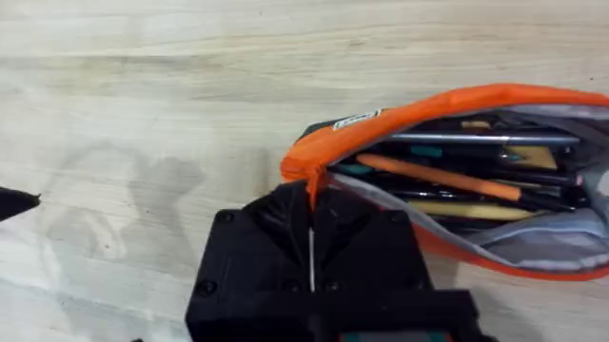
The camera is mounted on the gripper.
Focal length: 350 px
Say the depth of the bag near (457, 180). roughly 247 mm
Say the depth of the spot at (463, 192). roughly 252 mm
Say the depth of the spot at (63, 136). roughly 407 mm
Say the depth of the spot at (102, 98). roughly 392 mm
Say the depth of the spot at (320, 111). roughly 320 mm
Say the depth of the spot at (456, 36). roughly 289 mm
